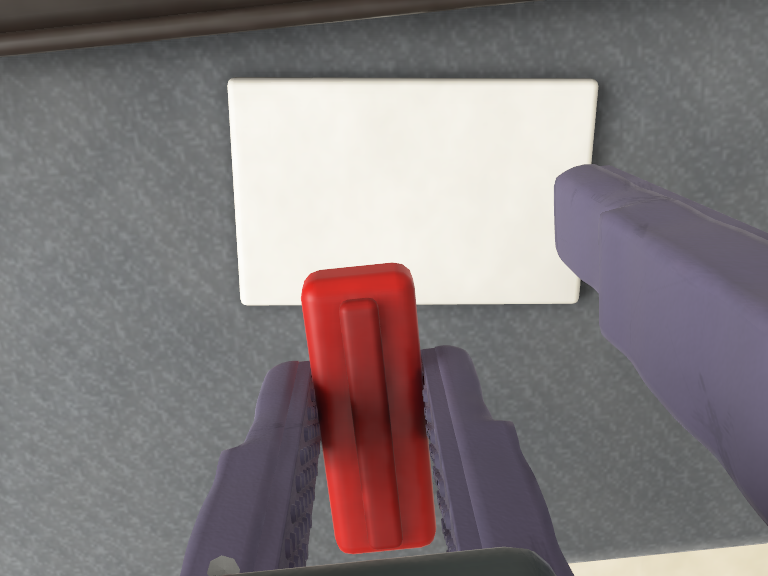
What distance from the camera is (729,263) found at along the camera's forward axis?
6.9cm

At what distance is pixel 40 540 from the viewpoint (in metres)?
0.329

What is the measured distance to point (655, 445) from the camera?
12.72 inches

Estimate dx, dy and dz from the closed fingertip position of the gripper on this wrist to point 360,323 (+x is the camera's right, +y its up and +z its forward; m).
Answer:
(-0.002, 0.016, -0.022)

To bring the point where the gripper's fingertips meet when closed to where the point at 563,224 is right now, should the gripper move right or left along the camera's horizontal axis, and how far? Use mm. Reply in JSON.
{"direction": "right", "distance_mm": 35}

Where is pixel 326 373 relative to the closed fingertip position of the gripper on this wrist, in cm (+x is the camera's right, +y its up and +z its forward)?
(-0.9, 0.5, -1.6)

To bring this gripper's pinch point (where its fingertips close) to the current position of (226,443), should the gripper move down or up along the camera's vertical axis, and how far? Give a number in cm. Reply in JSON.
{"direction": "down", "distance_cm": 4.6}

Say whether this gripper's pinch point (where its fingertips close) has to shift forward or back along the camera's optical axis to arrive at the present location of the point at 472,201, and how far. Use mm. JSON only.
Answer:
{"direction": "forward", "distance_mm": 113}

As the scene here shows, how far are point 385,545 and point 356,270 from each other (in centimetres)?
6.3

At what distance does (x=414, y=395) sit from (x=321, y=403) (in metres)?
0.020

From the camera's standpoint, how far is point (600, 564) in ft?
4.064

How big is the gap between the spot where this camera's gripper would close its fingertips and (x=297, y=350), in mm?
141

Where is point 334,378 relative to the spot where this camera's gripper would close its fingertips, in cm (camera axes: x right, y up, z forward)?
(-0.7, 0.4, -1.6)

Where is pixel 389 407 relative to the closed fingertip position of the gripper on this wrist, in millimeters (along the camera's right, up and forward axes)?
(4, -3, -13)

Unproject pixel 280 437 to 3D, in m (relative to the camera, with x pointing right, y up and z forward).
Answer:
(-0.019, -0.027, 0.130)

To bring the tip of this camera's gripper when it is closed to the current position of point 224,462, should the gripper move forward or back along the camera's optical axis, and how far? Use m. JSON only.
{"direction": "back", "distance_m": 0.043}

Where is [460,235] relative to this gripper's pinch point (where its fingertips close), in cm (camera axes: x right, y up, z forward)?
(3.4, 4.4, 11.8)

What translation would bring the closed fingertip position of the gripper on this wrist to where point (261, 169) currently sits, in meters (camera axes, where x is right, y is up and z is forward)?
(-0.044, 0.069, 0.107)

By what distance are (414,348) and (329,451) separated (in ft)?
0.100

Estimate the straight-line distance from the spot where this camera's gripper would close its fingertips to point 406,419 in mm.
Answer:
16
